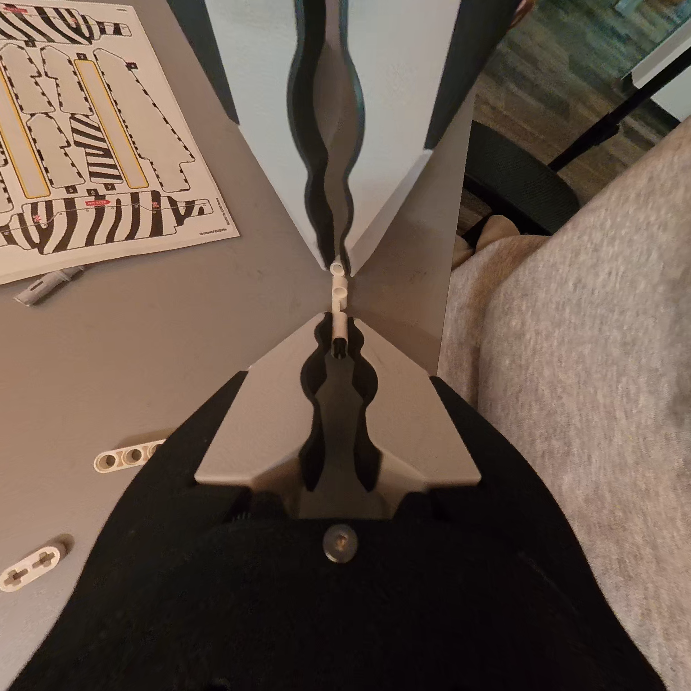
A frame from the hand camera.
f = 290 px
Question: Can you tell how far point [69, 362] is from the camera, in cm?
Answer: About 11.4 centimetres from the camera.

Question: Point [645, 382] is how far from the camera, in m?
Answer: Roughly 0.124 metres from the viewpoint.

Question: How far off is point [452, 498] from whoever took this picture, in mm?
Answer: Around 61 millimetres.

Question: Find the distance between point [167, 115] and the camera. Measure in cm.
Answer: 15.1 centimetres from the camera.

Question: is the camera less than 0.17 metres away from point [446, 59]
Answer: Yes.

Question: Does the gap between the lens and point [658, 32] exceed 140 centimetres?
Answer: Yes.

